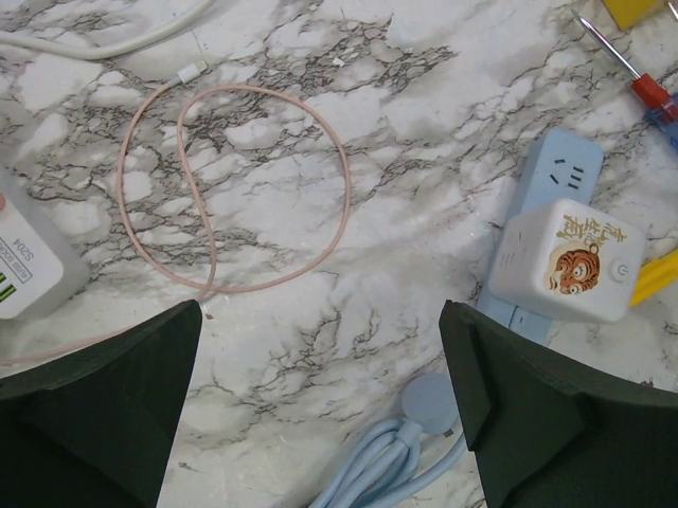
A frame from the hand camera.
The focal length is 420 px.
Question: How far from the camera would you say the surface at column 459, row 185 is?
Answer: approx. 0.306 meters

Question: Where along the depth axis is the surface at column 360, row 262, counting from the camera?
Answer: approx. 0.295 meters

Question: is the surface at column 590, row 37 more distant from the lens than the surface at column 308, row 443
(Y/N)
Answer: Y

